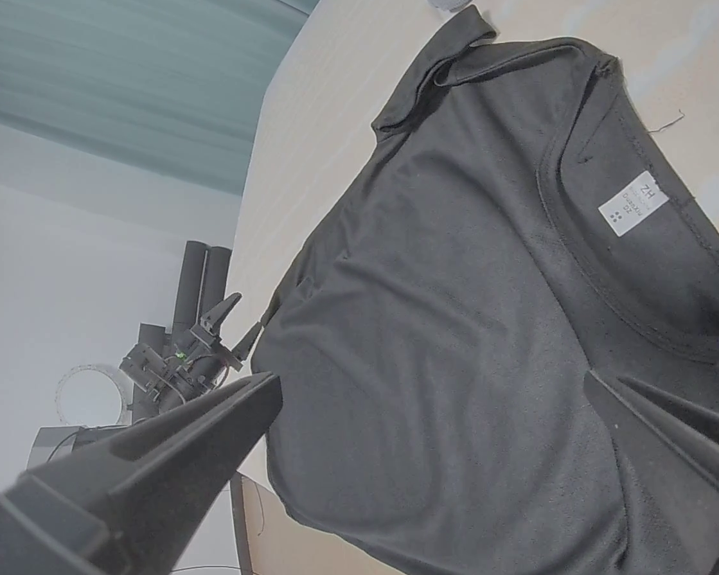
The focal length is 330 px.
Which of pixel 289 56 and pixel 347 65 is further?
pixel 289 56

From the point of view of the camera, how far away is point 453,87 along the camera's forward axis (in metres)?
0.238

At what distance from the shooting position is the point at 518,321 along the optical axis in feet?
0.590

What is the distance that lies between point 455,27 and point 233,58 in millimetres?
1784

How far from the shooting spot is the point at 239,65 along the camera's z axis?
154.2 cm

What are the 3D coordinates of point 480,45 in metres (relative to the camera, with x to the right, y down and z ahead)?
(0.094, -0.195, 0.212)

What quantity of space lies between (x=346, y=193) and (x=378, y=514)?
32.9 centimetres

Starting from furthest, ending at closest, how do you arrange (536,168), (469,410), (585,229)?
(469,410) → (536,168) → (585,229)

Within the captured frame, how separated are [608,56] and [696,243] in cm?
12.0

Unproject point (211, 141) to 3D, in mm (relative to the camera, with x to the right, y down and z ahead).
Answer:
(-1069, -954, 2123)

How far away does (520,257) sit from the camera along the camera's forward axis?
18.2 cm

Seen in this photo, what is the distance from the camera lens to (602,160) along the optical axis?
13.8 centimetres

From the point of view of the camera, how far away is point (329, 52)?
0.617 m

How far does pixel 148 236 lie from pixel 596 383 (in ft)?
9.189

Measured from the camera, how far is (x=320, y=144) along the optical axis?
20.55 inches

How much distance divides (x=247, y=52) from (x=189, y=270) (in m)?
1.529

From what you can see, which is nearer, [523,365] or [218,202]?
[523,365]

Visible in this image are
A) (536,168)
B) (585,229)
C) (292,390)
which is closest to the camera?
(585,229)

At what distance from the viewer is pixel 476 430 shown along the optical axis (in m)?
0.199

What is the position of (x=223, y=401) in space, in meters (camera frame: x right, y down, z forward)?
(-0.035, 0.030, 0.086)

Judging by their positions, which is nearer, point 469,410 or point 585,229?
point 585,229

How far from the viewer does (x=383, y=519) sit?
0.268m

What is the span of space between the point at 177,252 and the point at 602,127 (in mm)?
2751
